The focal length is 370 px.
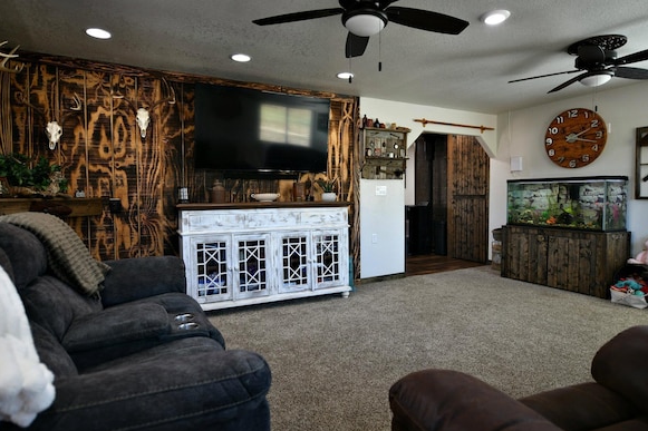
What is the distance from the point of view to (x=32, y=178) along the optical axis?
10.1ft

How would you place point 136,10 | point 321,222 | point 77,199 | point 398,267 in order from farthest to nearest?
point 398,267, point 321,222, point 77,199, point 136,10

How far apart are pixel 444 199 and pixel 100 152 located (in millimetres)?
5802

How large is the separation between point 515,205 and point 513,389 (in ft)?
11.6

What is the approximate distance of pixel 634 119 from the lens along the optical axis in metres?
4.31

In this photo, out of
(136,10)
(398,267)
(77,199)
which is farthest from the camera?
(398,267)

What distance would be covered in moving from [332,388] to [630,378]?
5.05ft

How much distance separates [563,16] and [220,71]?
10.2 feet

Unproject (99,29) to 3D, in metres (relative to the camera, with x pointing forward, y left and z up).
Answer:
(2.89, 1.70, 1.42)

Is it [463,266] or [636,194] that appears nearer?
[636,194]

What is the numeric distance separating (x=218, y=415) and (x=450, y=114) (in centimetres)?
545

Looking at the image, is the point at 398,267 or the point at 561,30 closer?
the point at 561,30

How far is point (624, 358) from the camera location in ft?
4.18

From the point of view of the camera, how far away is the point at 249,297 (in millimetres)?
3899

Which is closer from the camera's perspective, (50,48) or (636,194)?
(50,48)

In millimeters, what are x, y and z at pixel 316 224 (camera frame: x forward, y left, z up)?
(4250, 85, -100)

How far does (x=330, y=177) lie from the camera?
4810 mm

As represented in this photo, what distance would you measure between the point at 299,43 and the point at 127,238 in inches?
100.0

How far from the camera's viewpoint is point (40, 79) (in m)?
3.49

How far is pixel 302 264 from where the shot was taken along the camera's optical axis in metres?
4.19

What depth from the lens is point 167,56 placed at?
347cm

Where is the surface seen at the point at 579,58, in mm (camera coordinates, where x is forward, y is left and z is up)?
(3182, -2236, 1376)

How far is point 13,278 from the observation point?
54.8 inches
